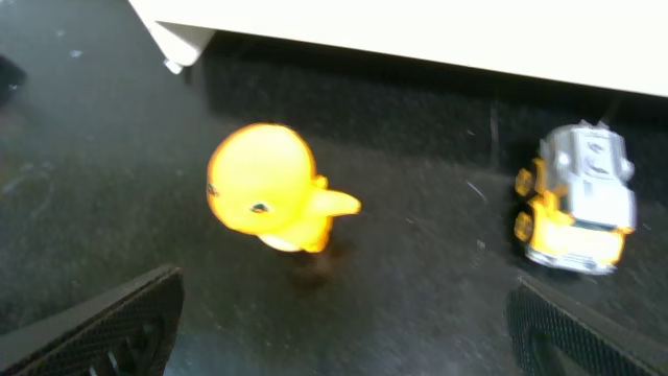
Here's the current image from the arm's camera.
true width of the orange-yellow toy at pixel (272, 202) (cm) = 6.4
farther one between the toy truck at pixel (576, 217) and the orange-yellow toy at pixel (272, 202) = toy truck
